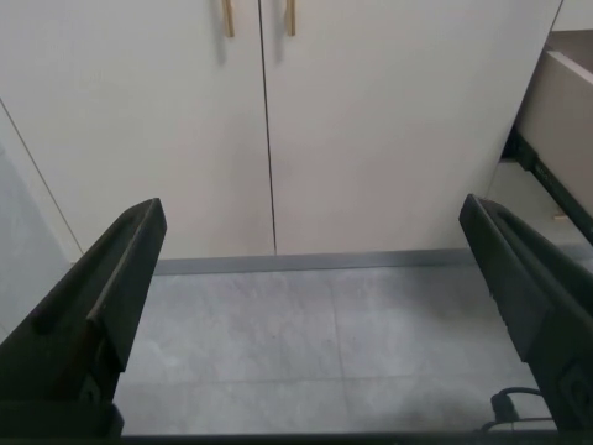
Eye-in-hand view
which is deeper the surface at [465, 278] or the surface at [117, 162]
=> surface at [465, 278]
Tell me how far into the scene the surface at [376, 202] sits, measured from the camera. I need it in cm. Number only.
=> 78
What's the distance from my viewpoint to the surface at [180, 377], in cm? Number only.
=> 78
Say the depth of the surface at [204, 213]. I need it in cm. Number only.
=> 78
